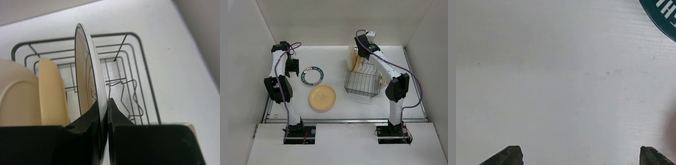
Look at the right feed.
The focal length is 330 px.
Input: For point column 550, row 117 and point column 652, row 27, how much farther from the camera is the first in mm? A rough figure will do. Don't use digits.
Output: sixty-eight millimetres
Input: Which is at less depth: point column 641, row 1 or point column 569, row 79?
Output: point column 641, row 1
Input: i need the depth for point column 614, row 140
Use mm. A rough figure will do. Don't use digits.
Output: three hundred thirty-five millimetres
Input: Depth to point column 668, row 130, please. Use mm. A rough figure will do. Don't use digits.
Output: three hundred twenty-one millimetres
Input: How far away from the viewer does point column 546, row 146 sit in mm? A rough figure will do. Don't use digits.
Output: three hundred forty-eight millimetres
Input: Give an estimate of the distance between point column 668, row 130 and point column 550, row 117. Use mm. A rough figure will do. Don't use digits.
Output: one hundred nineteen millimetres
